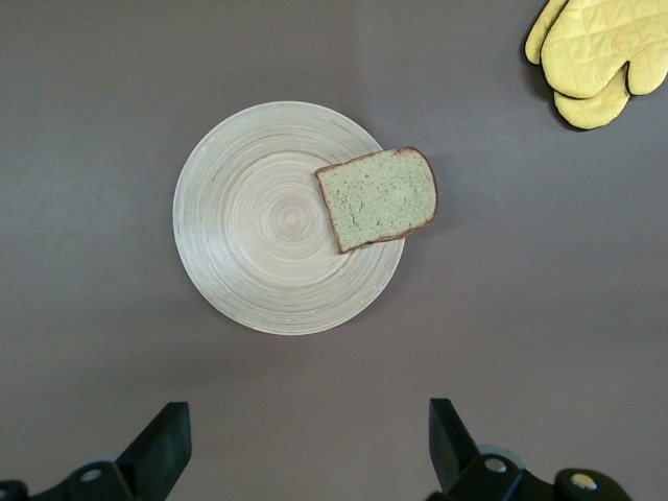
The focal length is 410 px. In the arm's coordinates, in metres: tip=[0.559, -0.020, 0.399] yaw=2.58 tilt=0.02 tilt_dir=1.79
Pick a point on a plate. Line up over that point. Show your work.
Plate: pixel (256, 224)
Spot straight below the gripper: (326, 271)
Error right in the image ≈ -0.095 m
Error up in the image ≈ 0.065 m
Image right, in the arm's axes = (cos(yaw), sin(yaw)) = (cos(2.58), sin(2.58)) = (-0.846, 0.533)
Image up, in the arm's axes = (-sin(yaw), cos(yaw)) = (-0.533, -0.846)
Move = error right × image right + error up × image up = -0.095 × (-0.846, 0.533) + 0.065 × (-0.533, -0.846) = (0.046, -0.106) m
Goal = tip + move = (0.559, -0.020) + (0.046, -0.106) = (0.605, -0.126) m
Length of the move = √(0.046² + (-0.106)²) = 0.116 m
Lined up before moving (within 0.02 m)? 0.116 ≥ 0.02, so no
